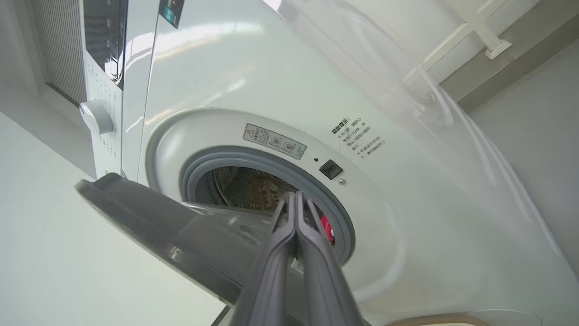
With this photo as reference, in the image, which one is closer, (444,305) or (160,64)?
(160,64)

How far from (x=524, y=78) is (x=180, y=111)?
40.92 inches

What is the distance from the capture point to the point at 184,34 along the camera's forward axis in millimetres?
196

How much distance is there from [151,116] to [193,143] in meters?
0.06

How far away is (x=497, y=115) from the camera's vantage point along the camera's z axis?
2.333ft

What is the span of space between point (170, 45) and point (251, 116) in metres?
0.10

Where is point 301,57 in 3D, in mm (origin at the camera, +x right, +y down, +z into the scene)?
(11, -85, 179)

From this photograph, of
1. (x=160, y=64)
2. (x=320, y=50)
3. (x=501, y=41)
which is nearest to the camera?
(x=320, y=50)

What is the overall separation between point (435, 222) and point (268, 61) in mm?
241

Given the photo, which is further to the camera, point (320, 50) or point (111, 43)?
point (111, 43)

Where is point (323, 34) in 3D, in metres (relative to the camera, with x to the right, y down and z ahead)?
(0.031, -0.112, 0.193)

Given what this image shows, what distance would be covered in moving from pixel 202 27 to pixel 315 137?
0.14 m

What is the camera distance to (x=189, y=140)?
298 millimetres

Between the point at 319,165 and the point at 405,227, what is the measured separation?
0.13 m

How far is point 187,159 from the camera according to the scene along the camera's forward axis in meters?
0.33

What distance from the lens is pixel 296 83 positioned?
193 mm

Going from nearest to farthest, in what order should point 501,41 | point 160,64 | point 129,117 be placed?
1. point 160,64
2. point 129,117
3. point 501,41

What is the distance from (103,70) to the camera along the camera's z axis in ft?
0.85

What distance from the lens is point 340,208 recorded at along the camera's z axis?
29.5 centimetres

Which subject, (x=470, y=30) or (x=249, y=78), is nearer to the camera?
(x=249, y=78)

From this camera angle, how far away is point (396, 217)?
256 mm

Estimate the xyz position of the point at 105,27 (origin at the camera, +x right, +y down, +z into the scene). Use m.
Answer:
(-0.189, -0.139, 0.220)

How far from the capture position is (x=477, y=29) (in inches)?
29.54
